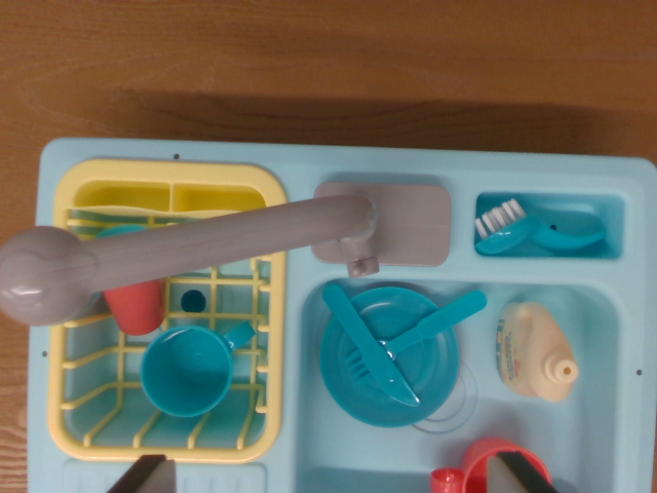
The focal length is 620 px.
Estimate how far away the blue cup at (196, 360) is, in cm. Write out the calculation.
True size ≈ 5.8 cm
Opposite edges: (195, 326), (200, 414)
Size in the image = √((200 − 195)² + (414 − 326)²) = 88 px
Distance from the camera = focal length × true size / size in the image = 620 × 5.8 / 88 = 40.9 cm
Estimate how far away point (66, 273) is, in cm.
19.7
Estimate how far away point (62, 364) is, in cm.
38.2
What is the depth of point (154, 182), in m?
0.385
